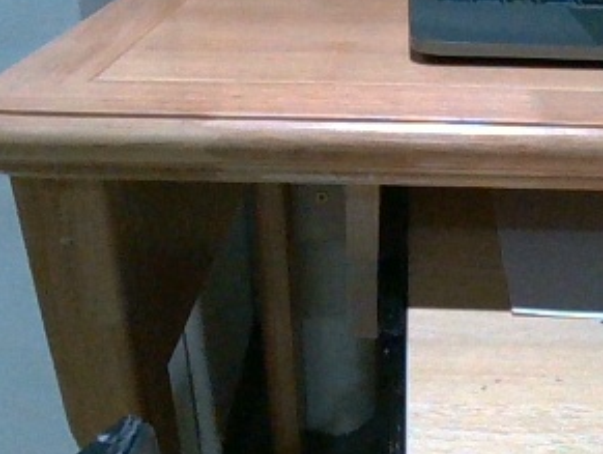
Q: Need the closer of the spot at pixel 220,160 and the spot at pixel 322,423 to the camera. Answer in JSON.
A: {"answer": "spot at pixel 220,160"}
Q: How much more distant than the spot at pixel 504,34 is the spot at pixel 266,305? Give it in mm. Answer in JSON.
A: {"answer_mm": 550}
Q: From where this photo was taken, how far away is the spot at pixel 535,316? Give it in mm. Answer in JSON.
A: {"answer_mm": 333}
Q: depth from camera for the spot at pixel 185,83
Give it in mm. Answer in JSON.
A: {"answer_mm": 360}
